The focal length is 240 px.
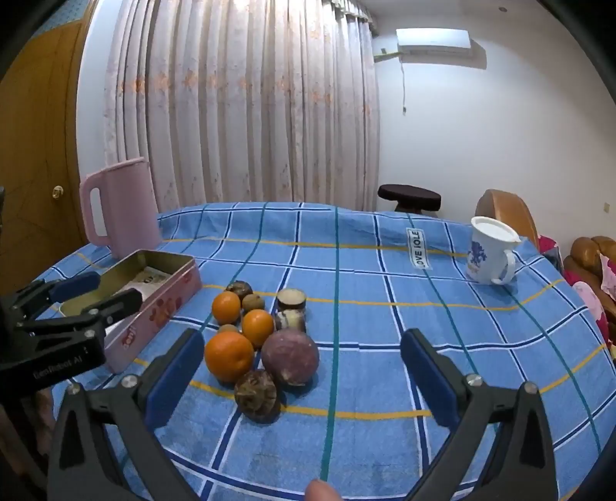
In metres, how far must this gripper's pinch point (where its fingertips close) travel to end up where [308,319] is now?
0.14

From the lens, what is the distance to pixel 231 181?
1291 mm

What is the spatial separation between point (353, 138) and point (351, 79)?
0.61m

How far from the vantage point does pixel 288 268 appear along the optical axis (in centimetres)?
37.6

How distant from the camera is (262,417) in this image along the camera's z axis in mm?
151

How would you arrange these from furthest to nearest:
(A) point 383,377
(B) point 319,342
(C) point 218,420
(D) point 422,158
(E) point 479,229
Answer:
(D) point 422,158 > (E) point 479,229 > (B) point 319,342 > (A) point 383,377 > (C) point 218,420

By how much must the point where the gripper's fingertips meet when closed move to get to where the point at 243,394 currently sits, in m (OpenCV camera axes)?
(-0.044, 0.061, 0.025)

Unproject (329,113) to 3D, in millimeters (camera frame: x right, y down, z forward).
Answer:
(231, -1221, 1626)

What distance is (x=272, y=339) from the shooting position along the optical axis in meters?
0.19

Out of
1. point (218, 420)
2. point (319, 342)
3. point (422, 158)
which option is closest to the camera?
point (218, 420)

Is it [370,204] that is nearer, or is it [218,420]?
[218,420]

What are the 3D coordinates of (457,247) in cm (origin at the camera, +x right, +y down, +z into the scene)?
(30.8, -3.3, 38.9)

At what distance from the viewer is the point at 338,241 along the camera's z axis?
437mm

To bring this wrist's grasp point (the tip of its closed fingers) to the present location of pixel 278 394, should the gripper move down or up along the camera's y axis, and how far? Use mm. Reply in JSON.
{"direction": "down", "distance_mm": 69}

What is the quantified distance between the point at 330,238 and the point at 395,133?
2379 mm

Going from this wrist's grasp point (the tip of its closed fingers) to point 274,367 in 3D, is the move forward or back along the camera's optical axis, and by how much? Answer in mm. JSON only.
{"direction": "forward", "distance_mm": 44}

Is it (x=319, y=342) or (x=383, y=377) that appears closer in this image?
(x=383, y=377)

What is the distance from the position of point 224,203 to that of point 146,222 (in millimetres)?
194

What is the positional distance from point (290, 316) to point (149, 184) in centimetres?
46.0

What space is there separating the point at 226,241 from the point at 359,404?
0.39 metres

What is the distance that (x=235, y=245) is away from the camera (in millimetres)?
453

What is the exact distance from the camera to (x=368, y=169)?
2.27 metres

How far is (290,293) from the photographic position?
27.3 centimetres

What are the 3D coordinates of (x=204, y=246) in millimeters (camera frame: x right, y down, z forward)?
(-199, -36, 458)

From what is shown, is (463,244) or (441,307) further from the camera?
(463,244)

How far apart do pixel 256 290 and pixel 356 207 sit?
7.196 feet

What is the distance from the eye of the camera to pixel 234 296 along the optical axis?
0.876 ft
